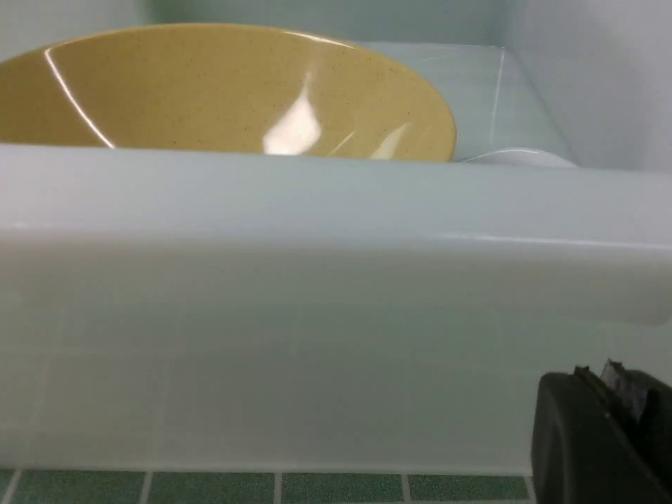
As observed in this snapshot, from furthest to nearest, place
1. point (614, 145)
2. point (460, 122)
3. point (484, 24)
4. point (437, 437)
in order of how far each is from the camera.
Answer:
1. point (484, 24)
2. point (460, 122)
3. point (614, 145)
4. point (437, 437)

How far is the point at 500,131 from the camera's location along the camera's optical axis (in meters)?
0.459

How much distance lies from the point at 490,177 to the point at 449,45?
48.7cm

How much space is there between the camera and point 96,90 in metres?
0.321

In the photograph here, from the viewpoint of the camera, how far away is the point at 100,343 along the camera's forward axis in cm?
15.8

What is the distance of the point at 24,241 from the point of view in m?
0.122

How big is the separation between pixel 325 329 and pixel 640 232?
0.071 m

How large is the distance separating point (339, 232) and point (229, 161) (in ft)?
0.096

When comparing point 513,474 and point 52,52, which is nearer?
point 513,474

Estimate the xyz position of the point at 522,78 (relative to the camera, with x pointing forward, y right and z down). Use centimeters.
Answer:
(52.6, 15.6, -14.5)

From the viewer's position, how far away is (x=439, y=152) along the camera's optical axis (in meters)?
0.267

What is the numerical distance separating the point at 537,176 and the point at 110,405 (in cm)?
13.9

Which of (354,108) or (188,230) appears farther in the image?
(354,108)

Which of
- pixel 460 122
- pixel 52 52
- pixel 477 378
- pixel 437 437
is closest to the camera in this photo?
pixel 477 378

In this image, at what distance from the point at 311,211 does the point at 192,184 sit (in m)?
0.024

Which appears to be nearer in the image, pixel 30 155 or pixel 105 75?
pixel 30 155

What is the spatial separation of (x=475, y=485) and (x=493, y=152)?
248mm

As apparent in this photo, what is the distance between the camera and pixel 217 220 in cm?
12.0

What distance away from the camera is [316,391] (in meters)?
0.180

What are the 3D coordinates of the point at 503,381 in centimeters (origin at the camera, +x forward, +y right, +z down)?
(17.4, 4.7, 3.6)

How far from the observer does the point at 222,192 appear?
12.4cm

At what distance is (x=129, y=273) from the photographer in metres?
0.129

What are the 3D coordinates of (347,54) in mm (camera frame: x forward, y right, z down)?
(342, 6, -106)
